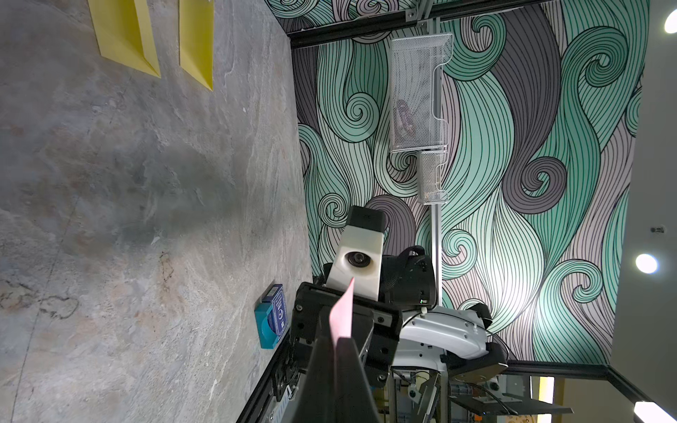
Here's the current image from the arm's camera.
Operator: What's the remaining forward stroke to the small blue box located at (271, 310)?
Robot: The small blue box located at (271, 310): 26.7 cm.
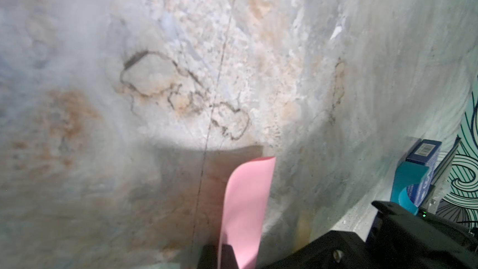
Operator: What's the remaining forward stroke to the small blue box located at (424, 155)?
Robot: The small blue box located at (424, 155): 15.7 cm.
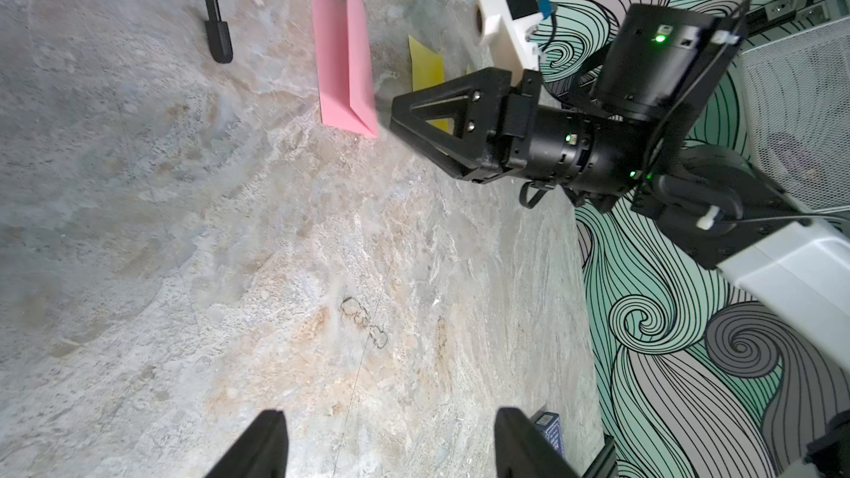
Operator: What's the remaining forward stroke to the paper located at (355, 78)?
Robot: The paper located at (355, 78): 25.1 cm.
